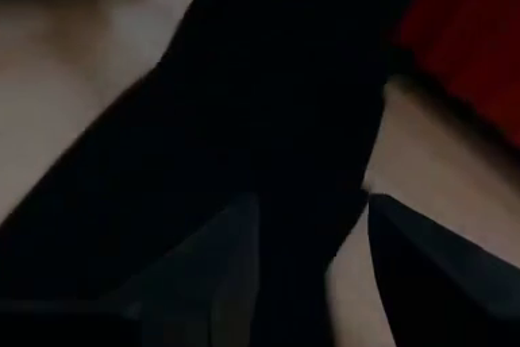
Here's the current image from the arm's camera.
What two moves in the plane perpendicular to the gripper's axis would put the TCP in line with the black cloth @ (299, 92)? right 8 mm, then down 27 mm
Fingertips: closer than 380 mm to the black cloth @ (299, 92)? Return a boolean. true
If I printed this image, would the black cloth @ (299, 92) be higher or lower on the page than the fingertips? higher
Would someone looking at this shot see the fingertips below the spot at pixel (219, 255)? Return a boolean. false
